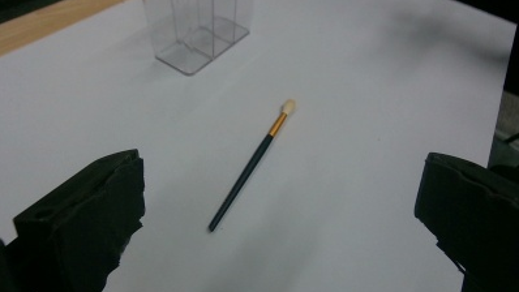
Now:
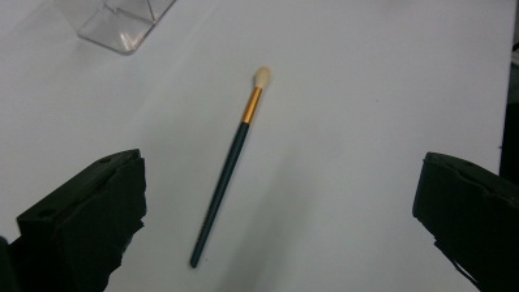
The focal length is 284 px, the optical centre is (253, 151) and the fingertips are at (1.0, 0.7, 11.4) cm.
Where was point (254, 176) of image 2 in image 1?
[271, 175]
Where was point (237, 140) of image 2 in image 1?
[261, 147]
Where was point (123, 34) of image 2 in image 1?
[189, 61]
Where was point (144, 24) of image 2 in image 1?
[205, 57]
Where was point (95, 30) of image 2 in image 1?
[169, 56]
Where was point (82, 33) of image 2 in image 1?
[159, 56]
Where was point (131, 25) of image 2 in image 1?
[196, 56]
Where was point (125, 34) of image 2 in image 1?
[191, 62]
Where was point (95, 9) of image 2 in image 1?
[172, 43]
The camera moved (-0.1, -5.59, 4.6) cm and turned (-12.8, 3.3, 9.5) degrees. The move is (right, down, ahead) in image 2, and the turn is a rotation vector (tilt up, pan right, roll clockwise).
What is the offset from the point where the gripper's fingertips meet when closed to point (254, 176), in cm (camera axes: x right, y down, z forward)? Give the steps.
In image 1: (271, 175)
Lens distortion: small
Without the rotation = (271, 175) rotated by (12.8, -3.3, -9.5) degrees = (253, 110)
Shift in y = 110 − 176 = -66 px
Pixels from centre = 110 − 151 = -41 px
Depth = (focal length × move down − pixels from centre × move ahead) / shift = (284 × (-5.59) − (-41) × 4.6) / (-66) = (-1587.56 − (-188.6)) / (-66) = -1398.96 / (-66) = 21.2 cm
Right of the camera = (x − centre x) × depth / focal length = (254 − 253) × 21.2 / 284 = 0.1 cm
Down from the camera = (y − centre y) × depth / focal length = (176 − 151) × 21.2 / 284 = 1.9 cm
From the fingertips = (right, down, depth) − fingertips = (0.1, 1.9, 21.2) − (1.0, 0.7, 11.4) = (-0.9, 1.2, 9.8) cm
Between the fingers? no
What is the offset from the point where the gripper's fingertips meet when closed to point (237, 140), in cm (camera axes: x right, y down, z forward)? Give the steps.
In image 1: (261, 147)
Lens distortion: small
Without the rotation = (261, 147) rotated by (12.8, -3.3, -9.5) degrees = (238, 83)
Shift in y = 83 − 140 = -57 px
Pixels from centre = 83 − 151 = -68 px
Depth = (focal length × move down − pixels from centre × move ahead) / shift = (284 × (-5.59) − (-68) × 4.6) / (-57) = (-1587.56 − (-312.8)) / (-57) = -1274.76 / (-57) = 22.4 cm
Right of the camera = (x − centre x) × depth / focal length = (237 − 253) × 22.4 / 284 = -1.3 cm
Down from the camera = (y − centre y) × depth / focal length = (140 − 151) × 22.4 / 284 = -0.9 cm
From the fingertips = (right, down, depth) − fingertips = (-1.3, -0.9, 22.4) − (1.0, 0.7, 11.4) = (-2.3, -1.6, 11.0) cm
Between the fingers? no
